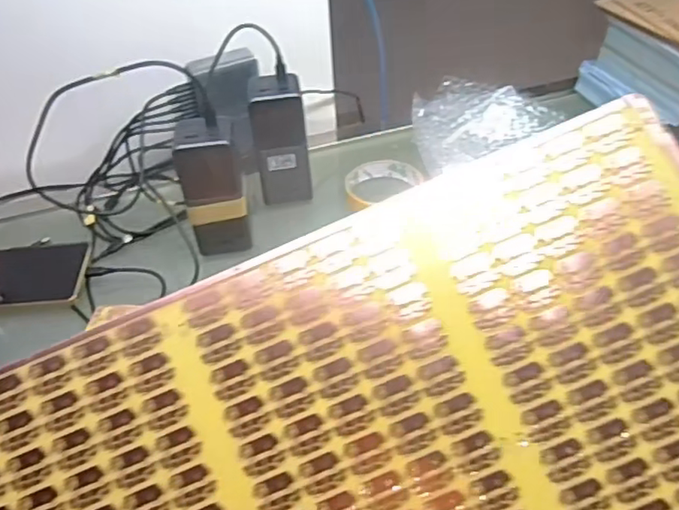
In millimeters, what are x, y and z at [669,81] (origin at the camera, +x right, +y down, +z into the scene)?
(352, -185, 639)

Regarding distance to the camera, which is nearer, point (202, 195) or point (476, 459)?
point (476, 459)

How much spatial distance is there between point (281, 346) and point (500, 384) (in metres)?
0.096

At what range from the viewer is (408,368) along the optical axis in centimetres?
25.9

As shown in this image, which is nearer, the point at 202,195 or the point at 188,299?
the point at 188,299

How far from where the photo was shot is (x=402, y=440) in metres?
0.252

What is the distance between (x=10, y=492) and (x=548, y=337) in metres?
0.240

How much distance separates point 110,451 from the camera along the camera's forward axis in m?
0.258

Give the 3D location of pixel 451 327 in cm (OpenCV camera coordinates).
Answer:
(4.9, 3.2, 26.1)

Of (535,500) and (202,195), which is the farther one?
(202,195)

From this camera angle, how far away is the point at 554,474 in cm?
24.7

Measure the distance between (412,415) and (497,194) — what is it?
10.4 cm

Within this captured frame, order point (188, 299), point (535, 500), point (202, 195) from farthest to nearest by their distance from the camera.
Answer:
point (202, 195) → point (188, 299) → point (535, 500)

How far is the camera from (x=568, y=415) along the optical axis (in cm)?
25.1

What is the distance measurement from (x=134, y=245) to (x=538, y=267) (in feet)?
1.584

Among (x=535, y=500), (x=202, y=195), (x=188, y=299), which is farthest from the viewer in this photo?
(x=202, y=195)

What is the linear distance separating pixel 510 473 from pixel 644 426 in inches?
2.31

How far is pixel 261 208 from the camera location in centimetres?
64.8

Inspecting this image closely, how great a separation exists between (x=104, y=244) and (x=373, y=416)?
438 millimetres

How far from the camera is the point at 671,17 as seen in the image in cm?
65.2

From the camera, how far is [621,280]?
26.1 centimetres

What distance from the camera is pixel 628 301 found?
10.21 inches

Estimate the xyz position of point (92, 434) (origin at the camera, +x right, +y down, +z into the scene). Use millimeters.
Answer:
(-107, 78, 259)
